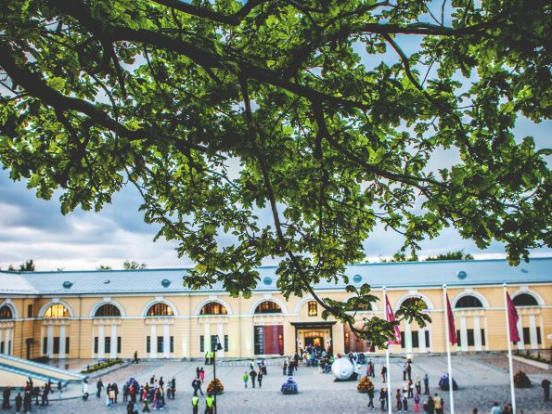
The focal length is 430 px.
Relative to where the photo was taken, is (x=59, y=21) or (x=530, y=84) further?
(x=59, y=21)

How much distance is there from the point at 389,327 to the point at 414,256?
129 cm

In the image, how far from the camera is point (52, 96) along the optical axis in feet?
16.0

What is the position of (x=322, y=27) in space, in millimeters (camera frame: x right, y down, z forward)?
(528, -2039, 4848)

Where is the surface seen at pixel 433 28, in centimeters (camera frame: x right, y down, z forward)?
(162, -184, 439)

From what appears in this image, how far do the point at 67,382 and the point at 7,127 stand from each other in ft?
99.9

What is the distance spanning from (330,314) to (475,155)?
8.28ft

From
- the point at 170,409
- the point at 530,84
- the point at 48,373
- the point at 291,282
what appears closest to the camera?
the point at 530,84

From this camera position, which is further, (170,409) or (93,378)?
(93,378)

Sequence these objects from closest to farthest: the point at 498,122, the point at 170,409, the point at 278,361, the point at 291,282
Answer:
1. the point at 498,122
2. the point at 291,282
3. the point at 170,409
4. the point at 278,361

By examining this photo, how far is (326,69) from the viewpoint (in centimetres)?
570

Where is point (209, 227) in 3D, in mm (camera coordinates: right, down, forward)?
(-1107, 347, 7095)

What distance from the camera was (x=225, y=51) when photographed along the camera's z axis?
5.06m

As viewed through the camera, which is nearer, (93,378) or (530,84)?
(530,84)

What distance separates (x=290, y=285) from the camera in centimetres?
590

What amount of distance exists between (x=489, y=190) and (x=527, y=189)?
387 millimetres

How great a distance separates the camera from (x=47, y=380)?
2805 centimetres

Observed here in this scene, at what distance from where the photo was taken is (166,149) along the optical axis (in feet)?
15.2

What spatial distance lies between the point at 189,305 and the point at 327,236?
36200mm

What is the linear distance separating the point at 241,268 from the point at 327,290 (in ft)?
113

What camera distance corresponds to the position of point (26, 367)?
30136 millimetres

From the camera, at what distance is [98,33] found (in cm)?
433

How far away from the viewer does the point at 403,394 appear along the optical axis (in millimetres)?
23523
